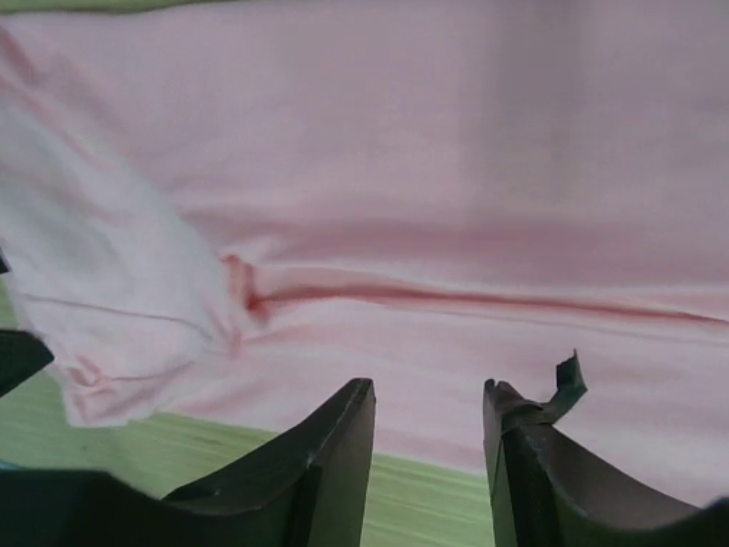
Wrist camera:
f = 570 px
The gap from the gripper tips to the salmon-pink soft cloth t-shirt at <430, 193> is around 9.0 centimetres.
